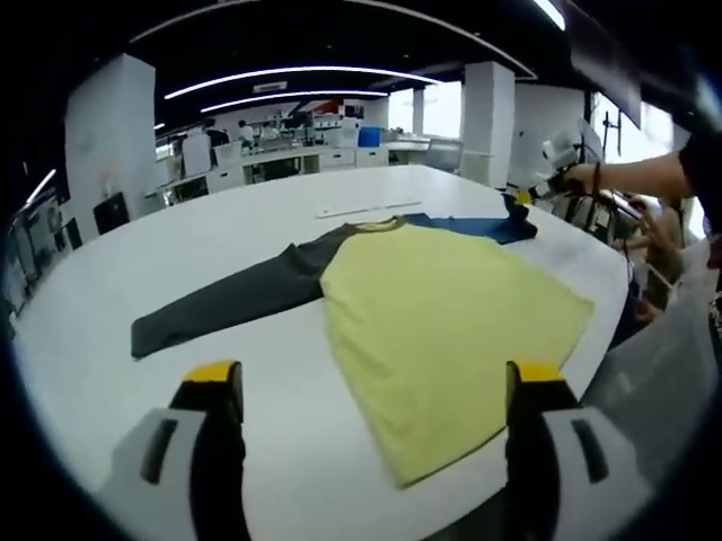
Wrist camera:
<question>Which one is farther, camera-wise: the garment at x=440, y=310 or point x=255, y=116? Use a full sentence.</question>
<answer>Of the pair the garment at x=440, y=310 and point x=255, y=116, the one farther out is point x=255, y=116.</answer>
<question>distance from camera to point x=248, y=204, in mm? Use a full sentence.</question>
<answer>Looking through the camera, point x=248, y=204 is about 684 millimeters away.</answer>
<question>the camera and point x=357, y=70 less than 8300 millimeters apart?</question>
<answer>Yes.</answer>
<question>Order point x=457, y=361 and point x=228, y=325 by distance to the camera: which is closest? Use a full sentence.</question>
<answer>In the depth comparison of point x=457, y=361 and point x=228, y=325, the closer one is point x=457, y=361.</answer>
<question>Camera-to-point x=502, y=246 range, in mm? Use a full sentence.</question>
<answer>From the viewpoint of this photo, point x=502, y=246 is 434 millimeters away.</answer>
<question>Give me the depth of point x=337, y=268. In mm, please. Use a full sentence.</question>
<answer>From the viewpoint of this photo, point x=337, y=268 is 354 millimeters away.</answer>
